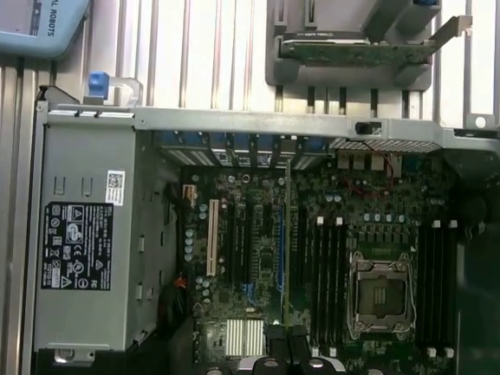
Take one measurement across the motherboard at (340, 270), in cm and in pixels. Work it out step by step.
Real span ≈ 31.6 cm
Edge pixels: (181, 269), (452, 271)
Apparent span = √((452 - 181)² + (271 - 269)²) = 271 px
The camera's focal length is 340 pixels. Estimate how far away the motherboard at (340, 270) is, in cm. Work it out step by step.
Depth = focal length · real span / apparent span = 340 · 31.6 / 271 = 39.6 cm
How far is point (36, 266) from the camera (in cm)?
24.5
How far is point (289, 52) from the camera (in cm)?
36.8
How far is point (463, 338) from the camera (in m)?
0.389
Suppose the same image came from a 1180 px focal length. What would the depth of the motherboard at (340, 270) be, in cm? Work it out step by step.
Depth = focal length · real span / apparent span = 1180 · 31.6 / 271 = 137.6 cm
